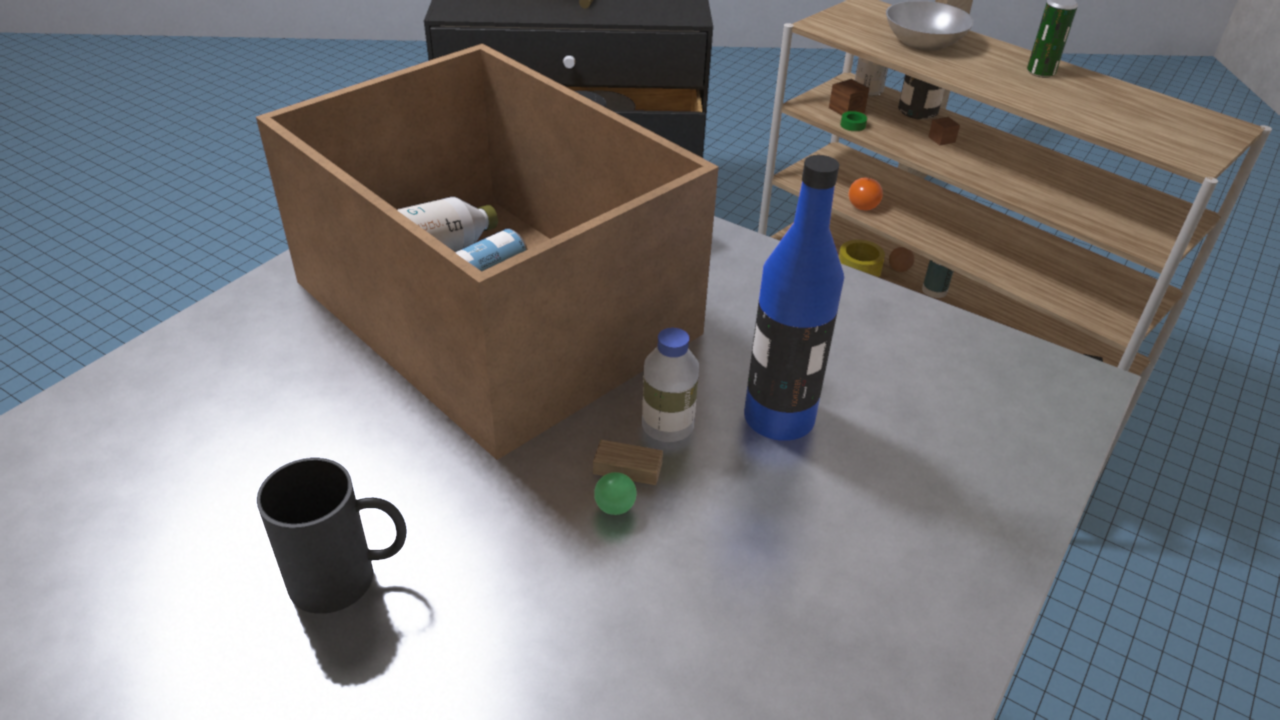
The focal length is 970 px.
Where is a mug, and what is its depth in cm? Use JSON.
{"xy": [327, 545], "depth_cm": 78.1}
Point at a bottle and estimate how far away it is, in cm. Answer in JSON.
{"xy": [670, 388], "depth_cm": 94.9}
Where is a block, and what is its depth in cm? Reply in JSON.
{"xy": [628, 461], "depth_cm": 94.8}
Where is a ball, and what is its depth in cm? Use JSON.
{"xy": [615, 493], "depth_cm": 89.7}
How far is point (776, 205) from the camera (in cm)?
310.2
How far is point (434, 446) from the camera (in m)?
0.984
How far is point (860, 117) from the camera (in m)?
2.001
